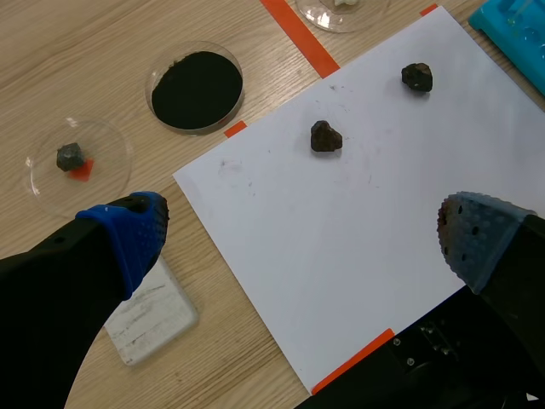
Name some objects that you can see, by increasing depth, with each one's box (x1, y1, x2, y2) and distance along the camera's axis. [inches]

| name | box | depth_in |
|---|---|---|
| dark brown rock | [56, 143, 85, 172] | 10.8 |
| dark brown rock | [311, 120, 342, 152] | 10.8 |
| white paper sheet | [175, 8, 545, 390] | 10.9 |
| dark brown rock | [402, 63, 433, 92] | 11.1 |
| petri dish | [26, 118, 132, 218] | 11.5 |
| black powder | [152, 51, 243, 130] | 12.0 |

